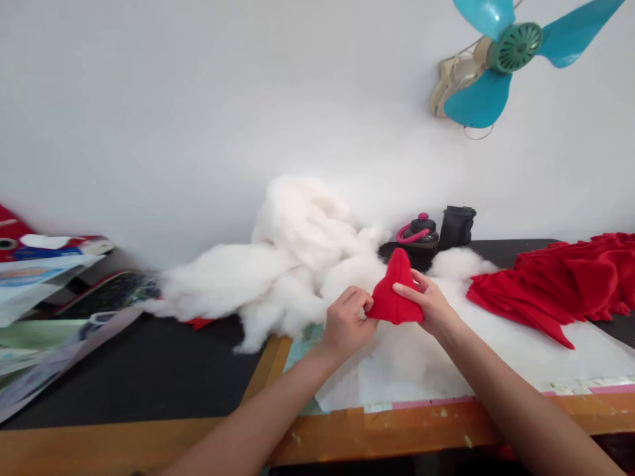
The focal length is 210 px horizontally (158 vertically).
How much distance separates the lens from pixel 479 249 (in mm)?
642

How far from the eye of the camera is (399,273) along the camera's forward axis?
299mm

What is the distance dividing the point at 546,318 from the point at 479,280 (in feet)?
0.446

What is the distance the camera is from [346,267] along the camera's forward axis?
404 mm

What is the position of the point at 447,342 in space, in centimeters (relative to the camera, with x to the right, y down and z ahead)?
(17.5, 19.2, 25.0)

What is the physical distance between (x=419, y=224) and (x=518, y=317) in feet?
1.247

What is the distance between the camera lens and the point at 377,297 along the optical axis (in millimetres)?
288

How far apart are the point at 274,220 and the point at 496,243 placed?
0.741 meters

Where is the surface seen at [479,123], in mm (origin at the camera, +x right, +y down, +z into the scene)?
(283, -270, 312)

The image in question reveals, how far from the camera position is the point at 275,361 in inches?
14.26

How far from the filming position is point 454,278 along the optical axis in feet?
1.417

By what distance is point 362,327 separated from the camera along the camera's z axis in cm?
27.0

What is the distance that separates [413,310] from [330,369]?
139 millimetres

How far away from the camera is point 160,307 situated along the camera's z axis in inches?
19.45

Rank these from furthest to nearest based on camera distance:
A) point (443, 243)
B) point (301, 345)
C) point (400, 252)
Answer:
point (443, 243), point (301, 345), point (400, 252)

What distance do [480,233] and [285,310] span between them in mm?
671

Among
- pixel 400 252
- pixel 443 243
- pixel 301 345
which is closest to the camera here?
pixel 400 252

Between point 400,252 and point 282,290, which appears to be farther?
point 282,290

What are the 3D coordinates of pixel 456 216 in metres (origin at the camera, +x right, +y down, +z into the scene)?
(0.382, -0.080, 0.507)

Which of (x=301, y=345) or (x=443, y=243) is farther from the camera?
(x=443, y=243)

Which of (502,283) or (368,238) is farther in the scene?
(368,238)

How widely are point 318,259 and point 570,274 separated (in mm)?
494

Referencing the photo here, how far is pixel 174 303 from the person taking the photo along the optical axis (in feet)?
1.541
